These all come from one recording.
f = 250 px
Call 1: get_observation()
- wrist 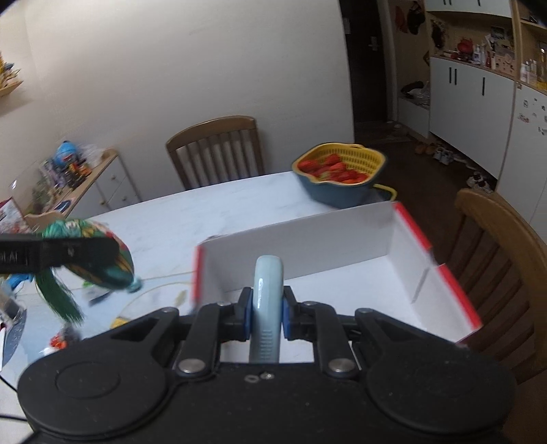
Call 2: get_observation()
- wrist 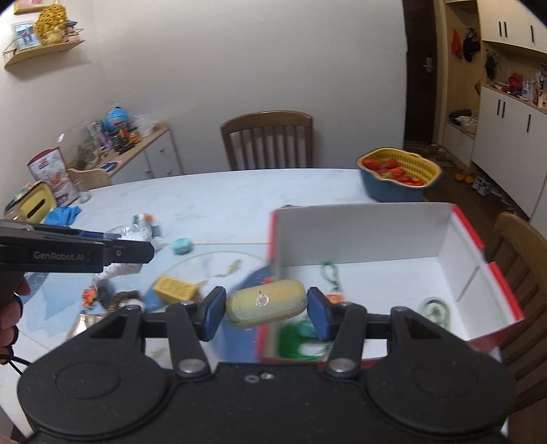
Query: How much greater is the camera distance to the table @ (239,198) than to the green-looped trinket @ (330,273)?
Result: 0.21 metres.
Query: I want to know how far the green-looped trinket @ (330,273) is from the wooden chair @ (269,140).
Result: 1.03 metres.
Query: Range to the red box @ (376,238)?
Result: 0.36 metres.
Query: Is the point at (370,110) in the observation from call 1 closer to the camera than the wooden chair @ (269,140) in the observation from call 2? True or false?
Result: False.
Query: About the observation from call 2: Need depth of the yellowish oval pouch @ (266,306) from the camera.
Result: 0.14 metres.
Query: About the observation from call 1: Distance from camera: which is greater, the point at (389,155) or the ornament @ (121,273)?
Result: The point at (389,155).
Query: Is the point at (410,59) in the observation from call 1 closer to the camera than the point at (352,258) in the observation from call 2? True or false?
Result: False.
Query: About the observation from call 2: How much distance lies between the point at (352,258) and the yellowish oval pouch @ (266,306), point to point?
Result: 0.28 metres.
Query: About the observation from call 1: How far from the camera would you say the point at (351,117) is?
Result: 1.22 metres.
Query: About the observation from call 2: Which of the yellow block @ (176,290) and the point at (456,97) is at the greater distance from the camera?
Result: The point at (456,97).
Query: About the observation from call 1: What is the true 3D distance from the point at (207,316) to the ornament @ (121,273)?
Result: 0.09 metres.
